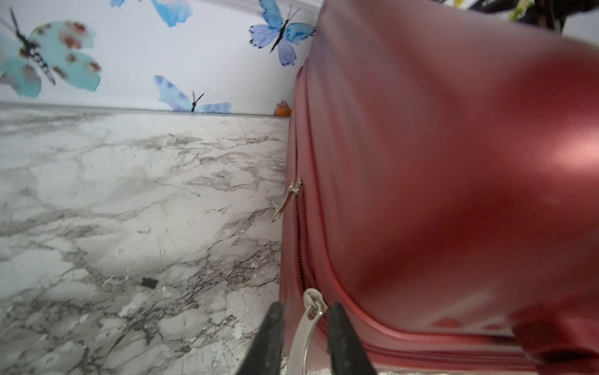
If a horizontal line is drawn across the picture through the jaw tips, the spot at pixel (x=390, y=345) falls below it.
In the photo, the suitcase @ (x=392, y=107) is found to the right of the gripper.
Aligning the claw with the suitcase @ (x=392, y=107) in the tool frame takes 4 cm right and 8 cm up.
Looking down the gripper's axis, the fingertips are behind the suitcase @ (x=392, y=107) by 5 cm.
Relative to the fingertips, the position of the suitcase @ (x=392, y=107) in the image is higher.
